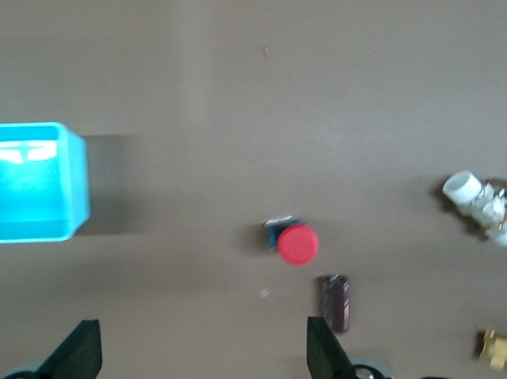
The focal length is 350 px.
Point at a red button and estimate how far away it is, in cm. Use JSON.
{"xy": [298, 244], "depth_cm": 32.8}
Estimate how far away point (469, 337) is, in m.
0.430
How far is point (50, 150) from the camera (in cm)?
38.1
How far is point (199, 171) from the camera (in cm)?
39.3
